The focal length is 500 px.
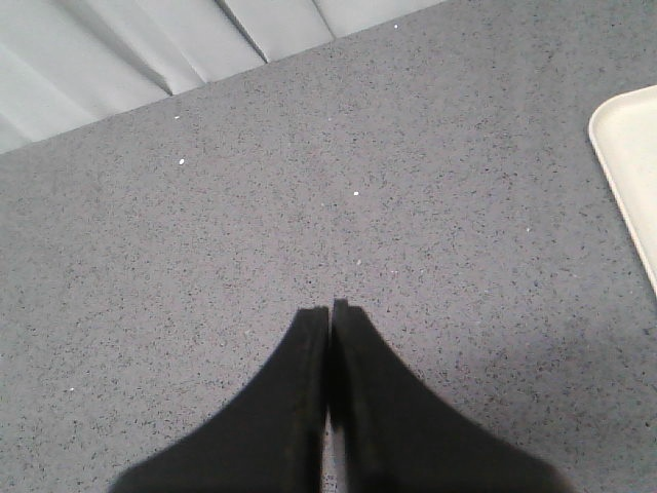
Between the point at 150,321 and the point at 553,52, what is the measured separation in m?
0.472

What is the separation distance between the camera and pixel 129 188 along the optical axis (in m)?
0.613

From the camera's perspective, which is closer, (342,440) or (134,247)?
(342,440)

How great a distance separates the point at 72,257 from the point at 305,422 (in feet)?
1.972

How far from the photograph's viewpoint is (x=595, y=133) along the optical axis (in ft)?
1.379

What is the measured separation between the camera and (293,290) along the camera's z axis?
46.3cm

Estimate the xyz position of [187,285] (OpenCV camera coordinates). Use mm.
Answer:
(-144, 62, 511)

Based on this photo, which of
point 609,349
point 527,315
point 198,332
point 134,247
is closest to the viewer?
point 609,349

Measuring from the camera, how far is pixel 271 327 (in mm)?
453

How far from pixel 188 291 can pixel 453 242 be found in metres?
0.264

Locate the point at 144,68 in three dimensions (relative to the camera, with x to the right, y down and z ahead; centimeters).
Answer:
(-23.2, -19.4, 63.4)

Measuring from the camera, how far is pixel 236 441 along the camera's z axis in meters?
0.063

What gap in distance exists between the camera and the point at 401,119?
0.514 m

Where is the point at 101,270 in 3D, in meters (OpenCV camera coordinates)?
(-0.254, 0.052, 0.564)

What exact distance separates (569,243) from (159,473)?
39.4 centimetres

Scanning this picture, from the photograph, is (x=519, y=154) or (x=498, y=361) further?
(x=519, y=154)

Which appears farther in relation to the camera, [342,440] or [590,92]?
[590,92]

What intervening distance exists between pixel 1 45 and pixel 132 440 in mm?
469

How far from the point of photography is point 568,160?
427 millimetres

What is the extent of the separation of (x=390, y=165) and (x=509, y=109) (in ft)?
0.397

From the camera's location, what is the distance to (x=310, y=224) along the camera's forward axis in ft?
1.615

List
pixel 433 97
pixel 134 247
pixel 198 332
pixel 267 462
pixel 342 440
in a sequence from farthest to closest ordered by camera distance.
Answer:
pixel 134 247
pixel 433 97
pixel 198 332
pixel 342 440
pixel 267 462

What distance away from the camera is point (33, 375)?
0.526 metres
